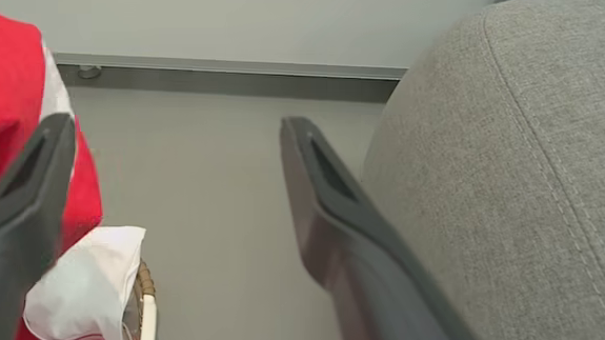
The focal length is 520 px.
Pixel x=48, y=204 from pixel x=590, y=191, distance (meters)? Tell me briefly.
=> Looks like 0.251 meters.
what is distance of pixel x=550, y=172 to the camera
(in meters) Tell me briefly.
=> Maybe 0.287 meters.
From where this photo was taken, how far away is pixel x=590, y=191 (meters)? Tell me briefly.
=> The camera is 0.272 meters from pixel x=590, y=191.
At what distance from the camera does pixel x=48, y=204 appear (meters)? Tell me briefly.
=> The depth is 0.084 meters.
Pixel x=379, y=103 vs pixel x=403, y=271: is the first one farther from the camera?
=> Yes.
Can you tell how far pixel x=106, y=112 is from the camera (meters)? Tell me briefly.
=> 0.717 meters.
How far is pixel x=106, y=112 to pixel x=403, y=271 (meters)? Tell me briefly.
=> Approximately 0.708 meters.
